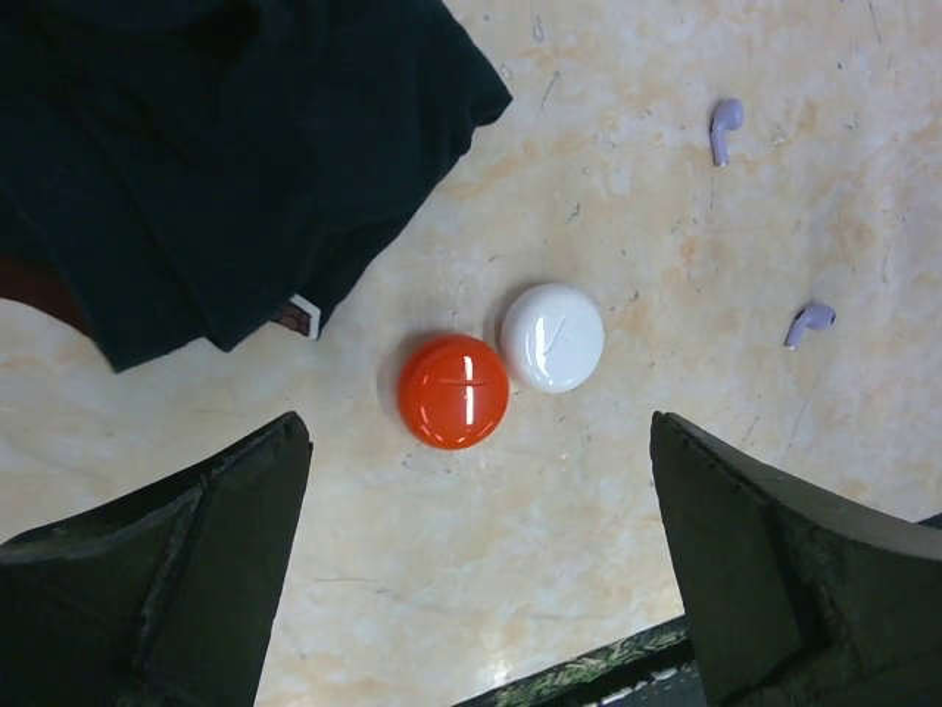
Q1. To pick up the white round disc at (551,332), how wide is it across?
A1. around 4.7 cm

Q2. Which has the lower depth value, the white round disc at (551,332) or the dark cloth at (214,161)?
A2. the dark cloth

